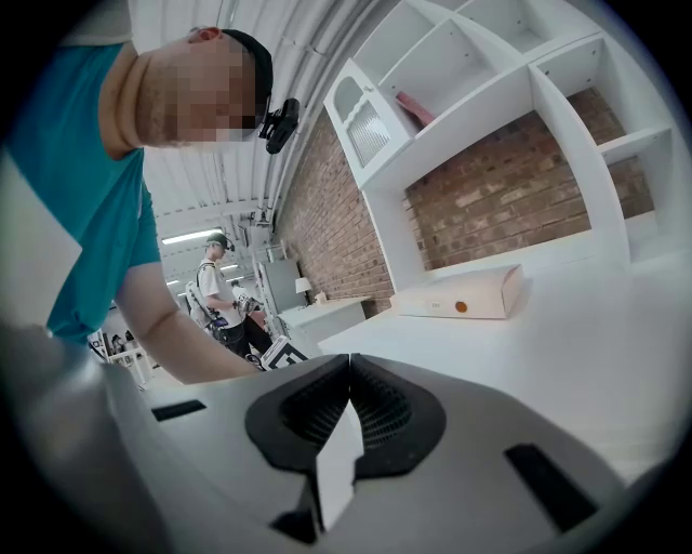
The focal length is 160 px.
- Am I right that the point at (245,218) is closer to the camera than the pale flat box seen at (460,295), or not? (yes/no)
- No.
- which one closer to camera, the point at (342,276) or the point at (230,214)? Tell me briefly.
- Pretty sure it's the point at (342,276).
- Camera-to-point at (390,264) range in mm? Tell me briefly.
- I'd say 651 mm.
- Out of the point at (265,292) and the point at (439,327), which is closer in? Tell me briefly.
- The point at (439,327), by the look of it.
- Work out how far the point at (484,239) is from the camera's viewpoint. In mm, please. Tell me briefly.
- The depth is 568 mm.
